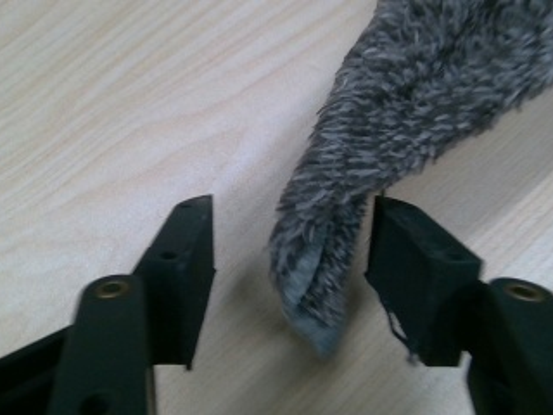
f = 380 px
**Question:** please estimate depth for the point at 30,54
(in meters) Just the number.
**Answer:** 0.158

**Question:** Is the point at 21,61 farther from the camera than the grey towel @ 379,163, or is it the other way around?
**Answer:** point at 21,61

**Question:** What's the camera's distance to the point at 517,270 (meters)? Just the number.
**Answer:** 0.117

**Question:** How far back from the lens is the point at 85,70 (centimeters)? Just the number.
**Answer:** 15.3

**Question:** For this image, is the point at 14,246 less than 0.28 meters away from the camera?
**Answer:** Yes.

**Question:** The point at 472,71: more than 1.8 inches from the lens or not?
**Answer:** Yes.

